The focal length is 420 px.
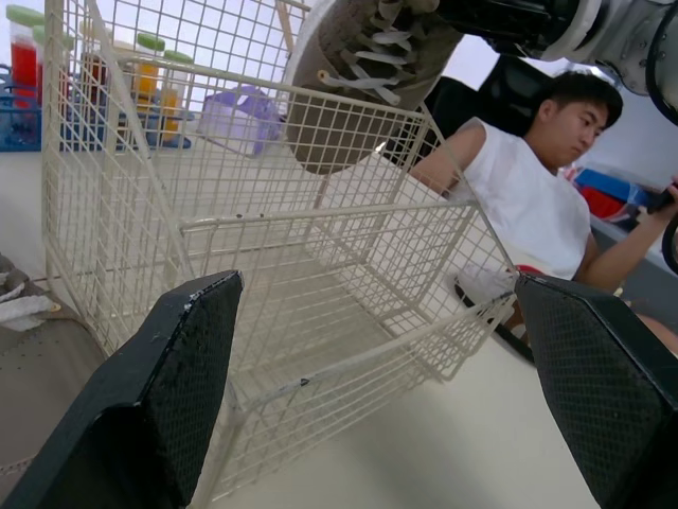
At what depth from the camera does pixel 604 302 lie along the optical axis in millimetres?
73

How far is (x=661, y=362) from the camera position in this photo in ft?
0.200

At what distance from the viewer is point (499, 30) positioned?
0.822 feet

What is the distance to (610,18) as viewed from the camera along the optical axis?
0.250 metres

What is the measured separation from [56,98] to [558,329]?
10.43 inches

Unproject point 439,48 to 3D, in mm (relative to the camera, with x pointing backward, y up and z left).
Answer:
(-280, 135, -66)

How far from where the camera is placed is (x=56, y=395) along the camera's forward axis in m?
0.208

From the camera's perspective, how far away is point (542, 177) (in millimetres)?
1074

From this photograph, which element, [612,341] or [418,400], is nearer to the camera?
[612,341]

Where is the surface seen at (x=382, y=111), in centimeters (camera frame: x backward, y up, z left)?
(-31.8, 10.5, -3.2)

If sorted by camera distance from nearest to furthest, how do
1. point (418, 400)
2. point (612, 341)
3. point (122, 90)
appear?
point (612, 341), point (122, 90), point (418, 400)

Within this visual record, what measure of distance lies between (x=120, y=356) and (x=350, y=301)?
374 millimetres

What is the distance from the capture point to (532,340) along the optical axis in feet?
0.312

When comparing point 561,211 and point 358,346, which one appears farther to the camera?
point 561,211

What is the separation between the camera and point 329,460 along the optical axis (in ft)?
0.888

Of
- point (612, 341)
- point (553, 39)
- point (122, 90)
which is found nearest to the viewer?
point (612, 341)

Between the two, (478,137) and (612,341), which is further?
(478,137)

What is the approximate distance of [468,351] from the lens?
36.6 centimetres

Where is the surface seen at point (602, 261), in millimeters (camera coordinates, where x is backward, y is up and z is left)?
(-1134, -32, -712)

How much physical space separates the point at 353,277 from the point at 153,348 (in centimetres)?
39.5

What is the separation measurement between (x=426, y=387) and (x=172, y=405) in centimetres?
33.3

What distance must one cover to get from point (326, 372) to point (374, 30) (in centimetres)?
20.8

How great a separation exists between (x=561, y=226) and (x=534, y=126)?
0.270 metres
